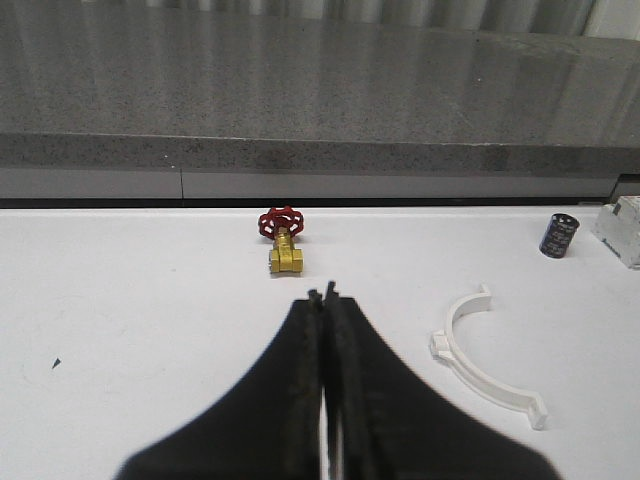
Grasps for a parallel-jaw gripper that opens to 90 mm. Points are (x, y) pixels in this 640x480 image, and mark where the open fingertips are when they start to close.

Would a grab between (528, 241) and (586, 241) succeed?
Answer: Yes

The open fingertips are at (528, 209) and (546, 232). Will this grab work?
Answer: No

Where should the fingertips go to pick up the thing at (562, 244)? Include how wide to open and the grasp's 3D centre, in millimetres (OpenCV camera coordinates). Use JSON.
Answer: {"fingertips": [[534, 232], [579, 248]], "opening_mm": 51, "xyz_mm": [279, 27, 584]}

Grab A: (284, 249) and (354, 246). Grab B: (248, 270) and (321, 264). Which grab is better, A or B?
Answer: B

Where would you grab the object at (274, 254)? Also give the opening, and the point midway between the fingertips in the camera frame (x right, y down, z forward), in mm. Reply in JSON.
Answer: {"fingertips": [[264, 245], [302, 245]], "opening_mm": 42, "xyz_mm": [-41, 31, 537]}

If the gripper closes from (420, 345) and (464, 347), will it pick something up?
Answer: Yes

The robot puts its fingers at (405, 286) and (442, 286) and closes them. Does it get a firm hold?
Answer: No

